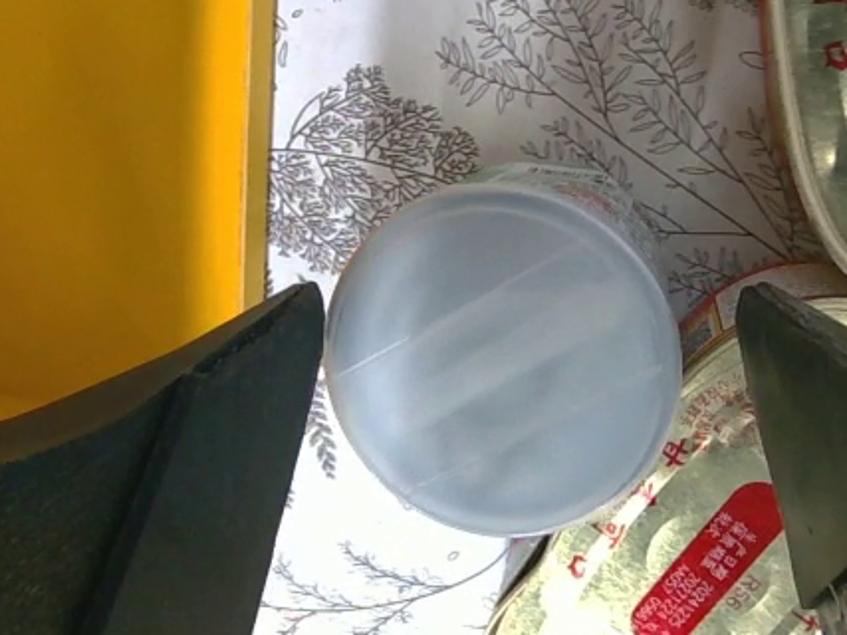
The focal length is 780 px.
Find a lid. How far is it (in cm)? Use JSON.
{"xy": [504, 344], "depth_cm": 13.1}
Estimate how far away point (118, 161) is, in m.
0.220
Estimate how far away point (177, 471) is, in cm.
8.9
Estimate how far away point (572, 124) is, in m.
0.204
